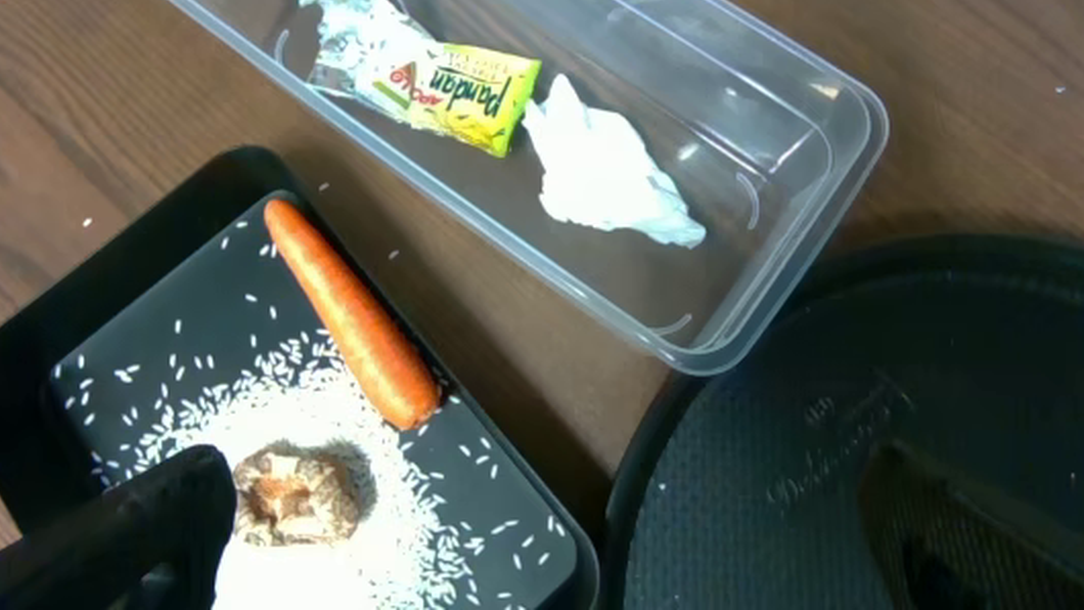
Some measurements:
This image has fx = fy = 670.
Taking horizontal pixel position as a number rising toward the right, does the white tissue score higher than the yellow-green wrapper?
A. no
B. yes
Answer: B
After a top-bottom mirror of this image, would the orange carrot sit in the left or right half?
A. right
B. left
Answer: B
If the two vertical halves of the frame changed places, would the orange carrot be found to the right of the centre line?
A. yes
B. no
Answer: A
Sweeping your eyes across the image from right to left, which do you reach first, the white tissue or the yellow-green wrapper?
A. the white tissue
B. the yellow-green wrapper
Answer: A
